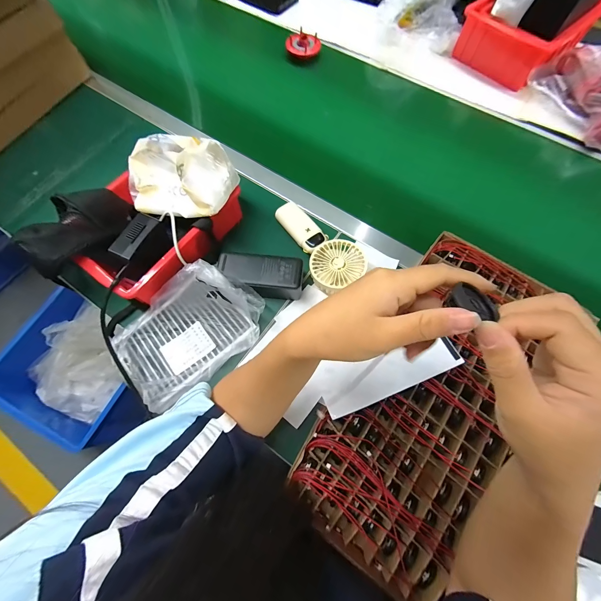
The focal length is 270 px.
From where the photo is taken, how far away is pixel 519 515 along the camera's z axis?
0.194 m

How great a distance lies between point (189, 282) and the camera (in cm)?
41.3

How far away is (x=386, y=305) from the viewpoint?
17.1cm

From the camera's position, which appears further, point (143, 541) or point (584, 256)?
point (584, 256)

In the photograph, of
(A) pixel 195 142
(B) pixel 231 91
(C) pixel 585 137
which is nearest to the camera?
(A) pixel 195 142

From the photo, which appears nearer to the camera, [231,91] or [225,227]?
[225,227]

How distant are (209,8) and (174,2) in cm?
12.8

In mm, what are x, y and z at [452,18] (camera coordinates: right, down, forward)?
(354, -660, 638)

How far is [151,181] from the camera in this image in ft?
1.414

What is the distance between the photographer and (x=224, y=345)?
0.405m

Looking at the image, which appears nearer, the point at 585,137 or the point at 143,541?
the point at 143,541

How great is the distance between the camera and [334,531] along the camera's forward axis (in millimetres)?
321

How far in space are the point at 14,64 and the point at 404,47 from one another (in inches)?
33.09

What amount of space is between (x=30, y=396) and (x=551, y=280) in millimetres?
2060

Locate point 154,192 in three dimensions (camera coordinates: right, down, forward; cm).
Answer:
(-23.4, -17.2, 43.5)

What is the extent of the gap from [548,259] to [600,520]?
1.200 metres

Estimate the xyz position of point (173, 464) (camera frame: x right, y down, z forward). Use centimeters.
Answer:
(-10.3, 13.3, 22.2)

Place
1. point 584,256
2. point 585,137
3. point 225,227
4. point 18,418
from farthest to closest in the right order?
1. point 584,256
2. point 18,418
3. point 585,137
4. point 225,227

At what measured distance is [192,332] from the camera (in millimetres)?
412

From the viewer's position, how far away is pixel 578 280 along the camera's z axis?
1.113 metres

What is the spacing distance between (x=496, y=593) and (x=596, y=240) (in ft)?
4.567

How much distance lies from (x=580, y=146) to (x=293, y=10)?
0.792 meters

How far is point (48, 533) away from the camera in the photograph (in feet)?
0.515
